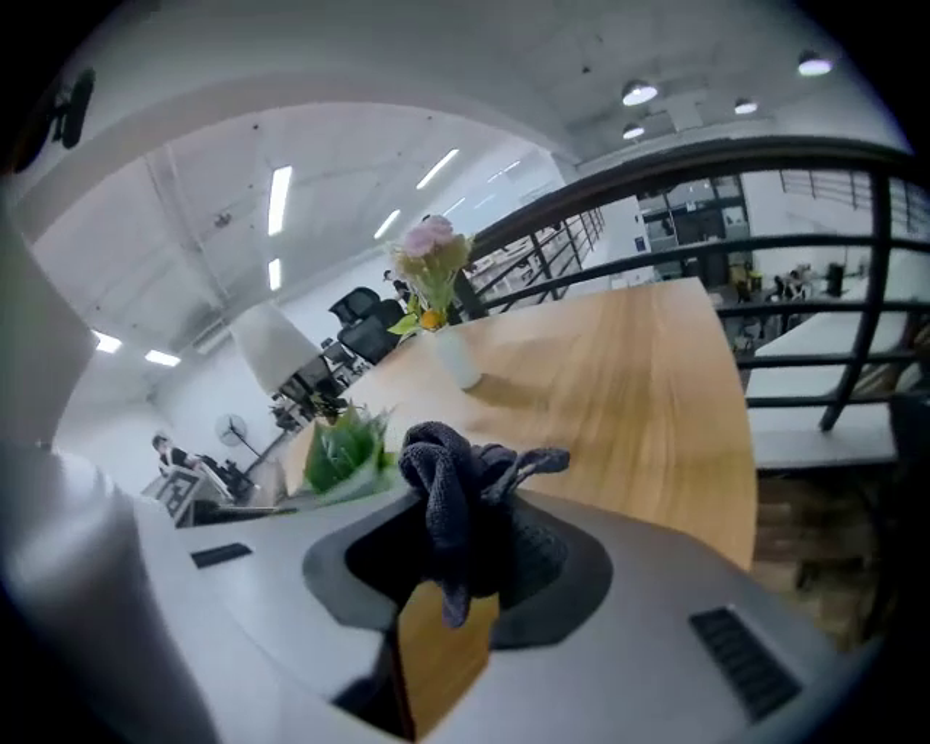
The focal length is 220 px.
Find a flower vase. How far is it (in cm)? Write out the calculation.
Position in the image: (446, 342)
Edges: (439, 330), (472, 386)
Size in pixels = √((472 − 439)² + (386 − 330)²) = 65 px
Physical size ≈ 12.1 cm
Depth = focal length × physical size / size in pixels = 220 × 12.1 / 65 = 41.0 cm
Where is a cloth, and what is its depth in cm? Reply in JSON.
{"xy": [480, 512], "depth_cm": 7.5}
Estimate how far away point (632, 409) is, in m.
0.205
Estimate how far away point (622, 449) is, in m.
0.179
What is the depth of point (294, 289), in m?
4.129
